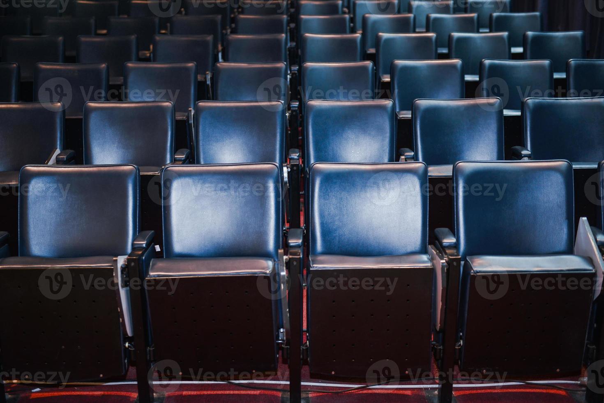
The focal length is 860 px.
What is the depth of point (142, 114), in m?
4.170
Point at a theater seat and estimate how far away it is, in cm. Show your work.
Location: (520, 269)
Opposite edges: (509, 162), (533, 376)
Size in the image = √((533 - 509)² + (376 - 162)²) = 215 px
Real size ≈ 79.6 cm
Depth = focal length · real size / size in the image = 860 · 79.6 / 215 = 318.4 cm
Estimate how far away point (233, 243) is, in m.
3.404
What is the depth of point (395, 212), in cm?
340.8
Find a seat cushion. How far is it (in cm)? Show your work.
Location: (528, 264)
Opposite edges: (466, 264), (592, 264)
Size in the image = 592 - 466 = 126 px
Real size ≈ 45.6 cm
Depth = focal length · real size / size in the image = 860 · 45.6 / 126 = 311.2 cm
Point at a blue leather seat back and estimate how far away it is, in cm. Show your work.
Location: (222, 210)
Opposite edges: (163, 212), (281, 209)
Size in the image = √((281 - 163)² + (212 - 209)²) = 118 px
Real size ≈ 47.1 cm
Depth = focal length · real size / size in the image = 860 · 47.1 / 118 = 343.3 cm
